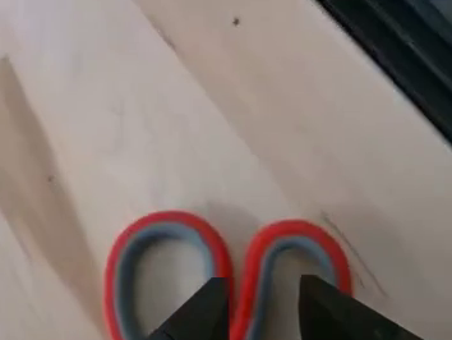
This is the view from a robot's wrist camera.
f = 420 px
Calculate the tool-frame translation, excluding approach, that aligns the gripper with the scissors at (287,234). Report lengths in mm.
7 right and 9 up
Along the approach direction, how far must the gripper still advance to reach the scissors at (287,234)? Report lengths in mm.
21
